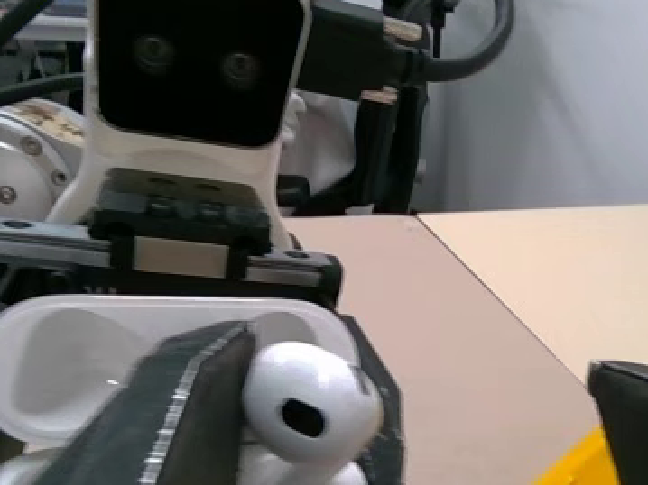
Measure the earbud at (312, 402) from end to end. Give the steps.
Physical size ~ 2.0 cm
Opposite edges: (301, 342), (327, 483)
Apparent size = sqrt((327 - 301)**2 + (483 - 342)**2) = 143 px
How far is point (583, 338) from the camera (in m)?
0.59
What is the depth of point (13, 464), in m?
0.10
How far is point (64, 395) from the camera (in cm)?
10.6
